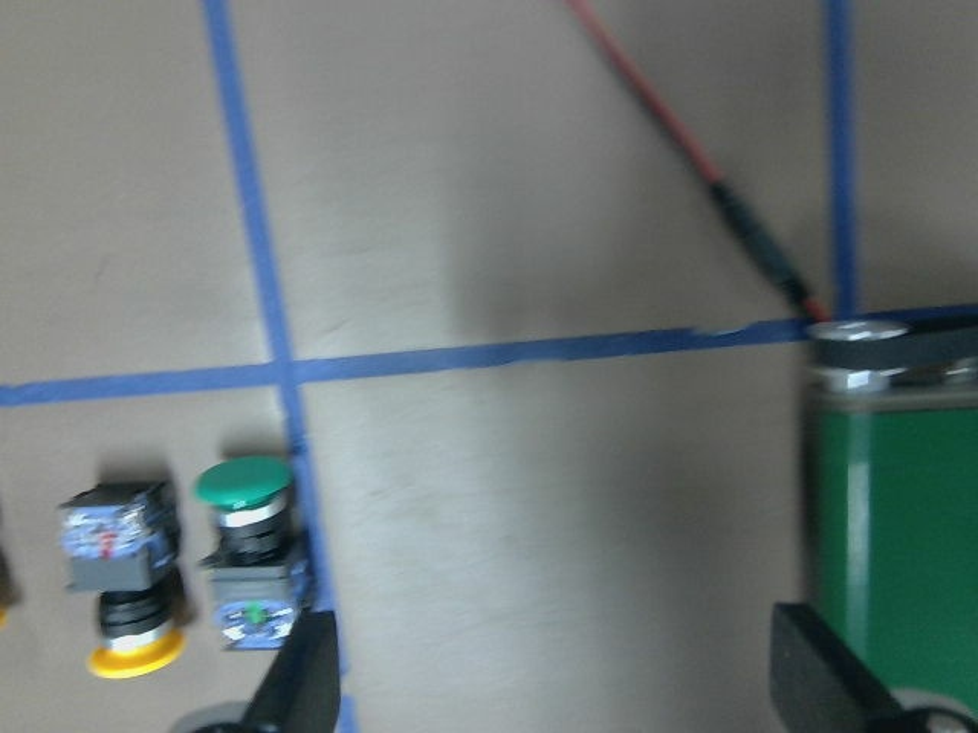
left/right shift for the green button at <239, 484> (inches; use signs: + is right) = -4.5
forward end effector travel left to the green button at <239, 484> (inches) = 4.9
